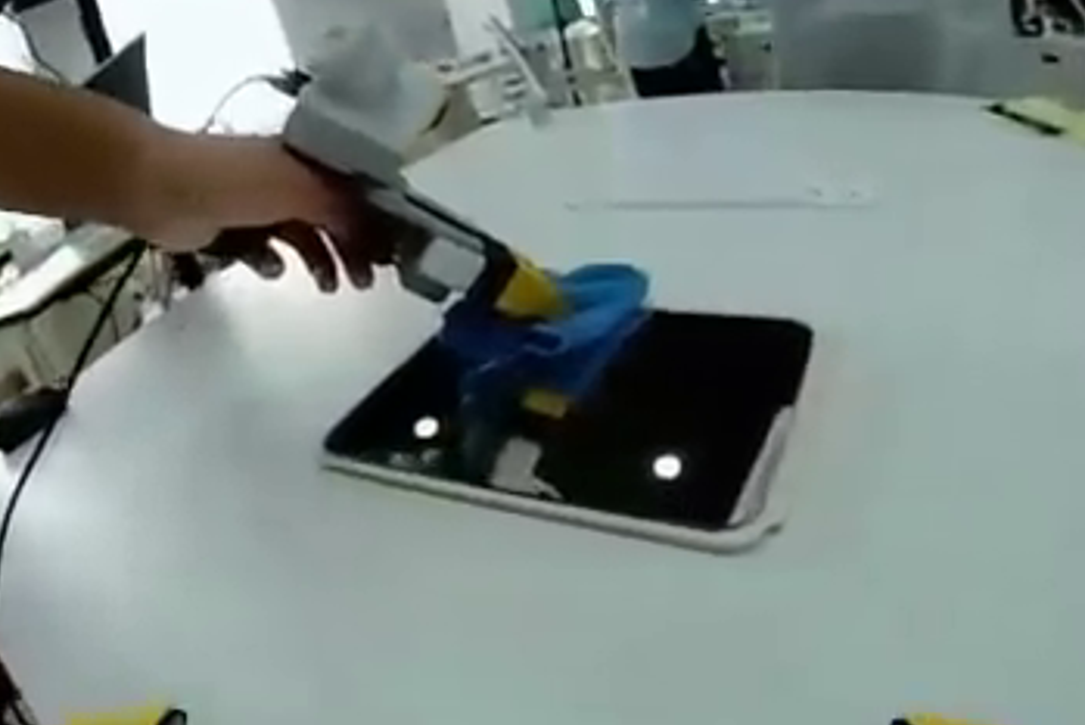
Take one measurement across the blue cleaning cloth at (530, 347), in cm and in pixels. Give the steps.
Actual size ≈ 10.9 cm
Opposite edges: (463, 367), (648, 313)
Size in the image = √((648 - 463)² + (367 - 313)²) = 193 px
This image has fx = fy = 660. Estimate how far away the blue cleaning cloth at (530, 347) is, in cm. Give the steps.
Depth = focal length · actual size / size in the image = 660 · 10.9 / 193 = 37.3 cm
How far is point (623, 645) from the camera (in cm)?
20.1
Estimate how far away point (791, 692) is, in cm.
16.9
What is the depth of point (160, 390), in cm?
49.8
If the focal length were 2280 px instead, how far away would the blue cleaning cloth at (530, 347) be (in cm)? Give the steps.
Depth = focal length · actual size / size in the image = 2280 · 10.9 / 193 = 128.8 cm
